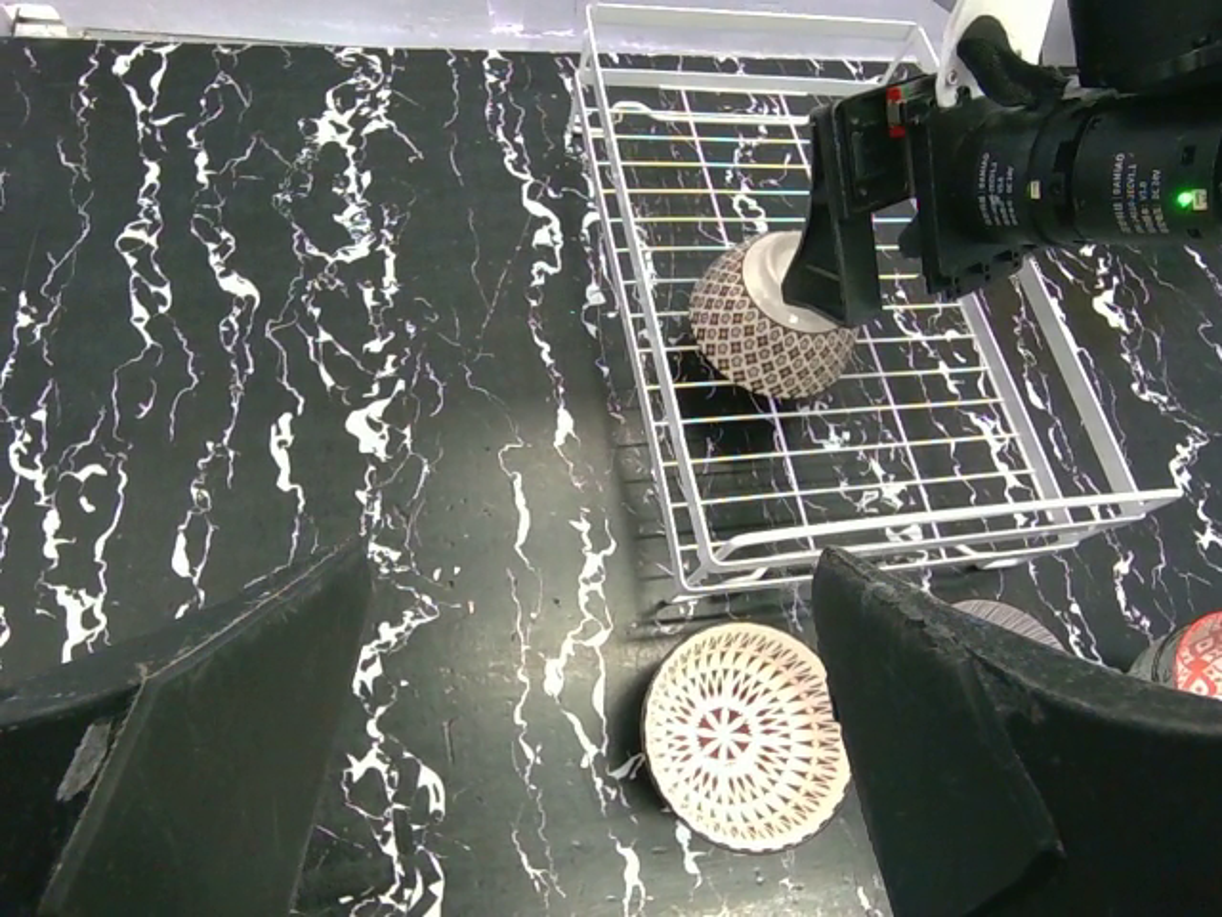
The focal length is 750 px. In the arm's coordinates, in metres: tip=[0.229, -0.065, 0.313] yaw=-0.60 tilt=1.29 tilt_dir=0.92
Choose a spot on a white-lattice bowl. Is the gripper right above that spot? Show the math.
White-lattice bowl: pixel (745, 753)
Going straight down, the gripper lands at: (498, 710)
Gap right in the image ≈ 0.139 m
Gap up in the image ≈ -0.022 m
Image right, in the arm's axes = (cos(yaw), sin(yaw)) = (cos(-0.60), sin(-0.60)) = (0.825, -0.565)
Image up, in the arm's axes = (-sin(yaw), cos(yaw)) = (0.565, 0.825)
Move = gap right × image right + gap up × image up = 0.139 × (0.825, -0.565) + (-0.022) × (0.565, 0.825) = (0.102, -0.097) m
New position = tip + move = (0.229, -0.065) + (0.102, -0.097) = (0.331, -0.162) m
Length of the move = √(0.102² + (-0.097)²) = 0.141 m
Lined up (within 0.02 m)? 0.141 ≥ 0.02, so no
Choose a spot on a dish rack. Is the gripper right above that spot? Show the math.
Dish rack: pixel (913, 467)
Going straight down, the gripper lands at: (498, 710)
Gap right in the image ≈ 0.284 m
Gap up in the image ≈ 0.170 m
Image right, in the arm's axes = (cos(yaw), sin(yaw)) = (cos(-0.60), sin(-0.60)) = (0.825, -0.565)
Image up, in the arm's axes = (-sin(yaw), cos(yaw)) = (0.565, 0.825)
Move = gap right × image right + gap up × image up = 0.284 × (0.825, -0.565) + 0.170 × (0.565, 0.825) = (0.330, -0.020) m
New position = tip + move = (0.229, -0.065) + (0.330, -0.020) = (0.559, -0.085) m
Length of the move = √(0.330² + (-0.020)²) = 0.331 m
Lined up (within 0.02 m)? 0.331 ≥ 0.02, so no
